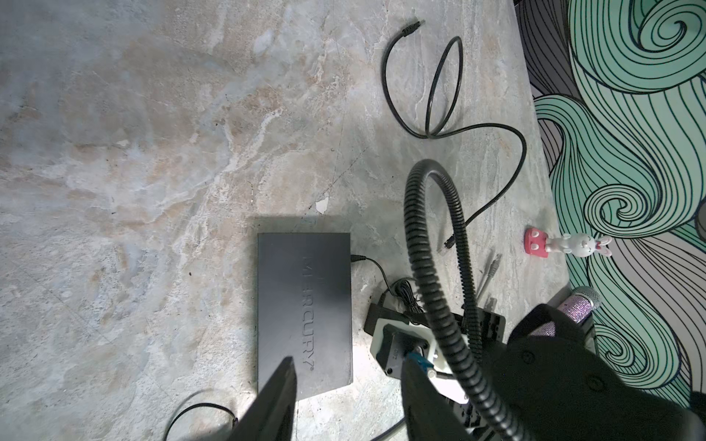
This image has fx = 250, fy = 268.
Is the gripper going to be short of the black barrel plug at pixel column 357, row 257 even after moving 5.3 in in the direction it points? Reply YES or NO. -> YES
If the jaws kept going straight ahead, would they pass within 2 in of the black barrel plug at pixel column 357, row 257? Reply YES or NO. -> NO
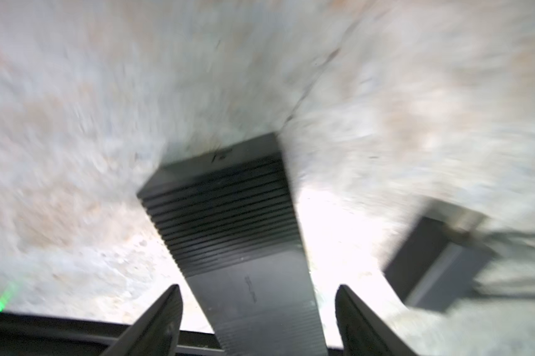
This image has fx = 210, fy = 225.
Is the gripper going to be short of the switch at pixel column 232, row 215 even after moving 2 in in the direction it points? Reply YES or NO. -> NO
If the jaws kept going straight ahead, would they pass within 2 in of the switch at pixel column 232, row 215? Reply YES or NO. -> YES
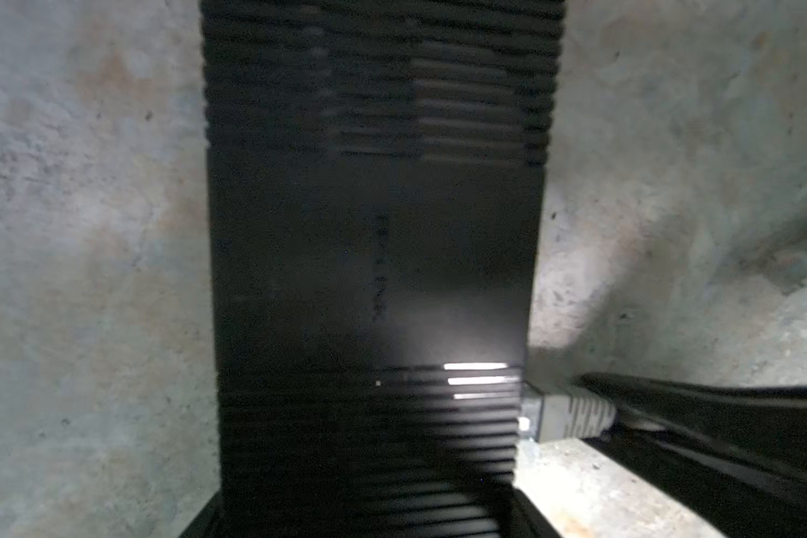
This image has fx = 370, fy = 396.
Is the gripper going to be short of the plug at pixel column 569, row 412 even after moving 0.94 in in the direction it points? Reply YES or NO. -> NO
